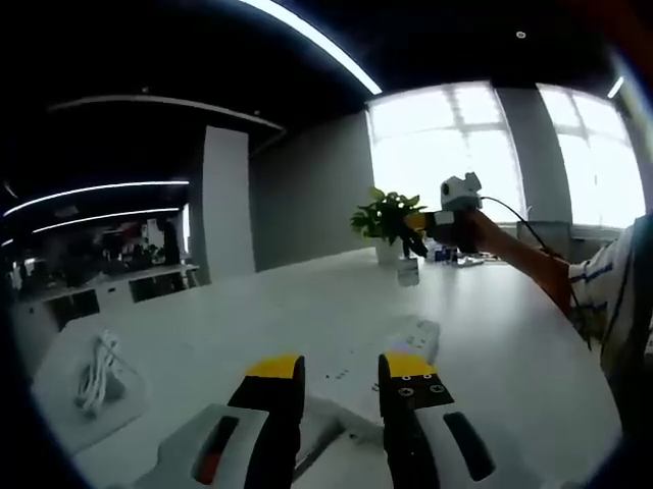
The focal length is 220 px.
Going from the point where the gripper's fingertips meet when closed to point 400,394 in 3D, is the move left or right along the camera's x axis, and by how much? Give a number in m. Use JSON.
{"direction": "right", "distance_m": 0.028}

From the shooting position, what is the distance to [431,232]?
0.33 metres

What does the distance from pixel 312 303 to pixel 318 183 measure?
263.8 cm

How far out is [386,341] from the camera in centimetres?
24.4

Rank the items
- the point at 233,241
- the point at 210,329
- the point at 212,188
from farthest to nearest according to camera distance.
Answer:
the point at 233,241
the point at 212,188
the point at 210,329

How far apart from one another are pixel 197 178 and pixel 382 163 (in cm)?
234.6

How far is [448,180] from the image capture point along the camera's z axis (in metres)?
0.34

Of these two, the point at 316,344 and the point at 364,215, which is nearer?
the point at 316,344

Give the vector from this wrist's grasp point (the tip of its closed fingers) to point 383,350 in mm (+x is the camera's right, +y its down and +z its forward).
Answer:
(55, 55, 100)

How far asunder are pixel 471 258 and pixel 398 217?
78.5 centimetres

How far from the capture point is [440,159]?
201.4 cm

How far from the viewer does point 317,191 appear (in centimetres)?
291.0

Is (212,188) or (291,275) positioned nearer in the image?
(291,275)

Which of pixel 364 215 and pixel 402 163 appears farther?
pixel 402 163

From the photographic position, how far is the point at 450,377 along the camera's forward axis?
0.19 m

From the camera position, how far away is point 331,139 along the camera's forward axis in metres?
2.68

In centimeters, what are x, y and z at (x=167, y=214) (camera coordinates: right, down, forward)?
(-384.0, -98.7, 374.7)

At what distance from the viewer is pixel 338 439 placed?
0.13 meters

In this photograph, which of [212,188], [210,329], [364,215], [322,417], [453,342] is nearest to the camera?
[322,417]

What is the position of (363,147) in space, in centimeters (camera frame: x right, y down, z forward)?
(34.8, -140.5, 247.7)

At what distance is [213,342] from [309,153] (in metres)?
3.08

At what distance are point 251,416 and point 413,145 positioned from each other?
2.67m

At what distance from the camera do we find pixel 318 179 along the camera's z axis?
287.6 centimetres

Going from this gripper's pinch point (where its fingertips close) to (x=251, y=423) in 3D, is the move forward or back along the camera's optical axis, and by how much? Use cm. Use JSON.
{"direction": "back", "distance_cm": 7.3}

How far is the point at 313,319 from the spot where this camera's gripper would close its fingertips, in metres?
0.30

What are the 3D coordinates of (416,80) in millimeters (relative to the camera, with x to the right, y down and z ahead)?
(972, -2139, 1817)

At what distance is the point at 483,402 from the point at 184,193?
18.379 feet
